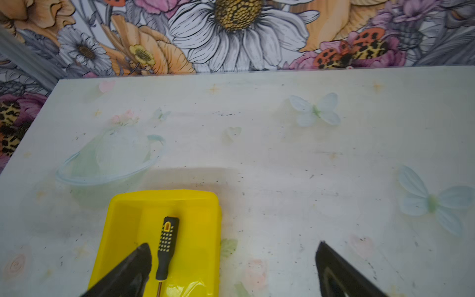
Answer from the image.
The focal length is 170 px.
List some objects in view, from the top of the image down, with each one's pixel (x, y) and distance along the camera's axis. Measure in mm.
yellow plastic bin: [133, 219], 301 mm
black handled screwdriver: [169, 234], 282 mm

